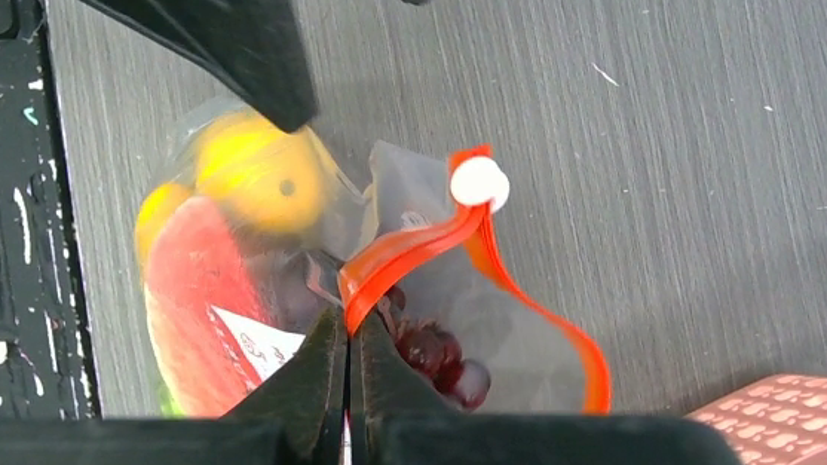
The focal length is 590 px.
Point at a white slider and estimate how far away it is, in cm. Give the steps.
Position in the image: (478, 183)
Endpoints: (452, 174), (509, 191)
Span in the image = √((509 − 452)² + (191 − 174)²) = 59 px
True span ≈ 1.7 cm
Distance from the camera = focal length × true span / span in the image = 590 × 1.7 / 59 = 17.0 cm
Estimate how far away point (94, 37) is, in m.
0.388
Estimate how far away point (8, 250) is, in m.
0.377
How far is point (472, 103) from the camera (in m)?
0.402
